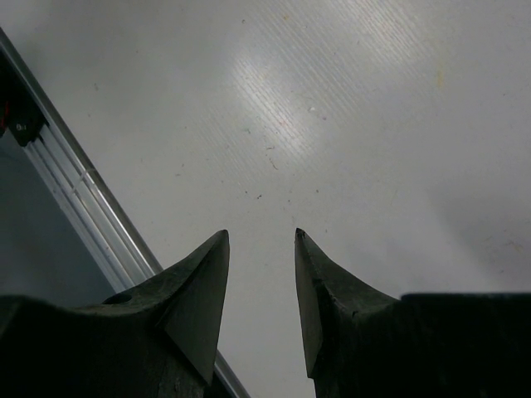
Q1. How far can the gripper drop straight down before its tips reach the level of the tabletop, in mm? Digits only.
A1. 168

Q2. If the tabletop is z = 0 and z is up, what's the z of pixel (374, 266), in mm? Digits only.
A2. 0

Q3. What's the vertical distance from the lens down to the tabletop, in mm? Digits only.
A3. 293

